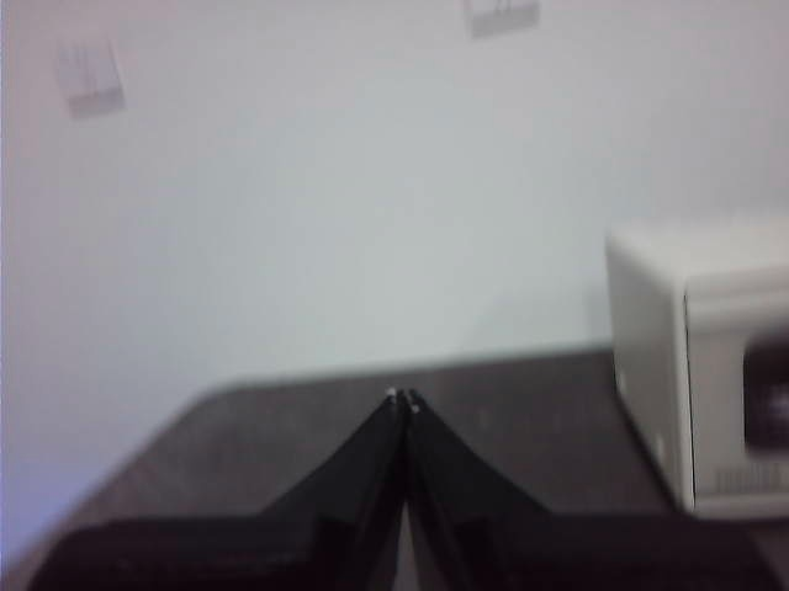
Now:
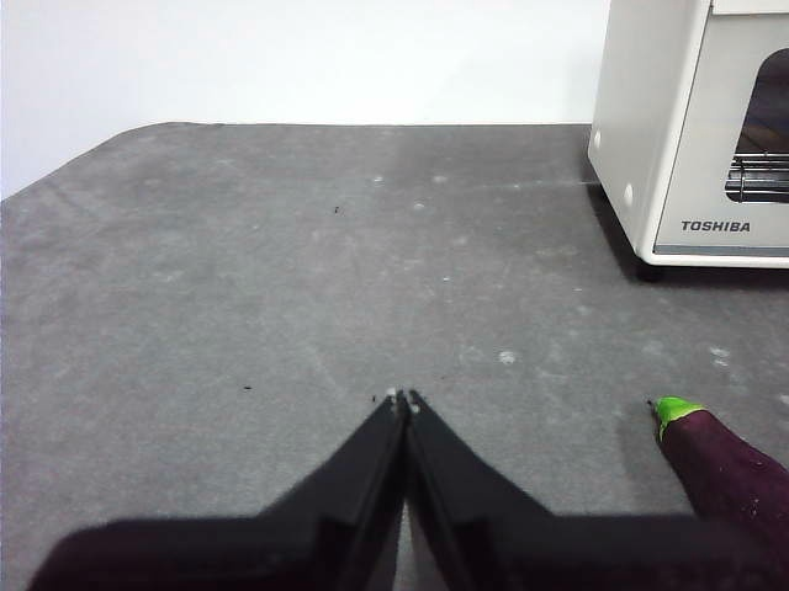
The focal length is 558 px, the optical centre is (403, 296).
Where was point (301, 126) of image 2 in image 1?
[353, 371]
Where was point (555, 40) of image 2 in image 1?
[566, 278]
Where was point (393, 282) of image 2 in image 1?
hidden
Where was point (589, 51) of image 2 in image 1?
[599, 283]
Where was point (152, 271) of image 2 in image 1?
hidden
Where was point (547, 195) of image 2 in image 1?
[587, 428]
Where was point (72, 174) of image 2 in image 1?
[158, 446]
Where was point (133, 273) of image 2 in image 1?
hidden
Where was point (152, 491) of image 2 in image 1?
out of view
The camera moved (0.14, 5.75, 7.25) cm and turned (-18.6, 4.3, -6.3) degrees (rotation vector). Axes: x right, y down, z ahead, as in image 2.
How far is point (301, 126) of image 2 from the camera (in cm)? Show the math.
In image 1: (353, 371)
Lens distortion: small
Corrected for the turn = (353, 371) rotated by (18.6, -4.3, 6.3) degrees = (311, 180)
Disparity in y = 180 − 126 = 54 px
Pixels from centre = 180 − 296 = -116 px
Depth = (focal length × move down − pixels from centre × move ahead) / disparity = (558 × 5.75 − (-116) × 7.25) / 54 = (3208.5 − (-841)) / 54 = 4049.5 / 54 = 75.0 cm
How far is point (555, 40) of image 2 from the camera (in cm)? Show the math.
In image 1: (566, 278)
Lens distortion: small
Corrected for the turn = (566, 278) rotated by (18.6, -4.3, 6.3) degrees = (541, 108)
Disparity in y = 108 − 40 = 68 px
Pixels from centre = 108 − 296 = -188 px
Depth = (focal length × move down − pixels from centre × move ahead) / disparity = (558 × 5.75 − (-188) × 7.25) / 68 = (3208.5 − (-1363)) / 68 = 4571.5 / 68 = 67.2 cm
